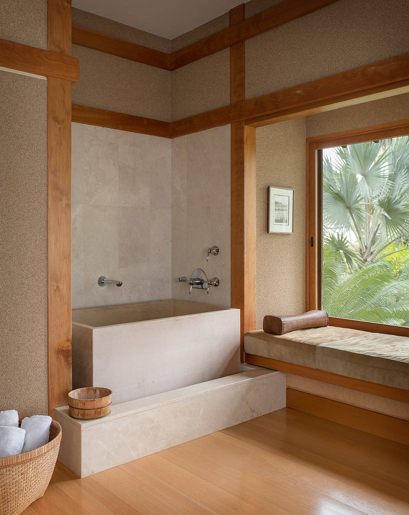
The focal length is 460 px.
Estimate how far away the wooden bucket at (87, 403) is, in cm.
239.6
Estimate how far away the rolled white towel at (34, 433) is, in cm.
218.8
